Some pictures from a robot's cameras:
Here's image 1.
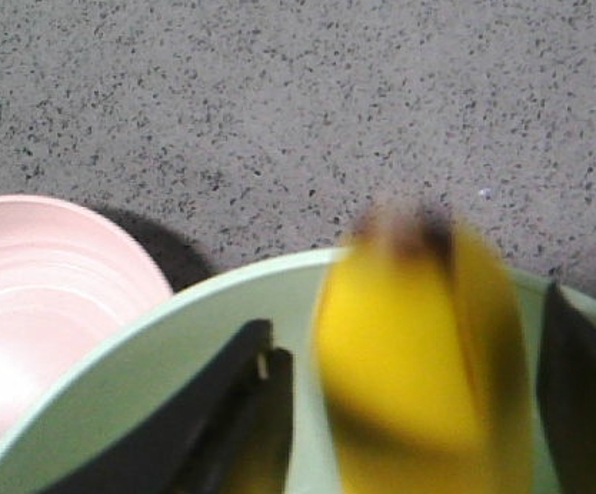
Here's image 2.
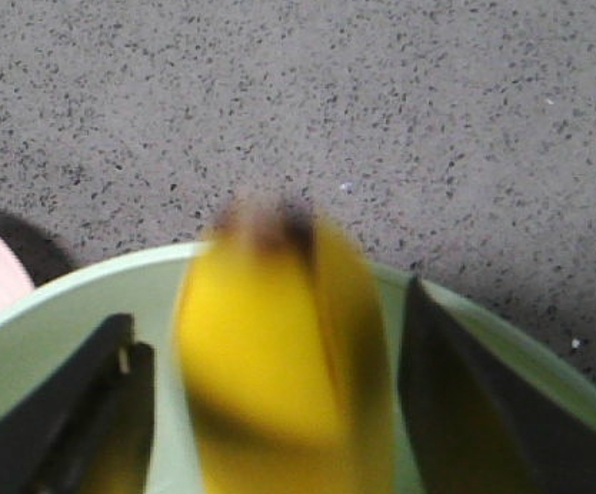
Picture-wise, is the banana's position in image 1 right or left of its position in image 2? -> Right
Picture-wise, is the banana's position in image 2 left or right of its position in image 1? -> Left
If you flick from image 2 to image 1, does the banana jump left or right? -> Right
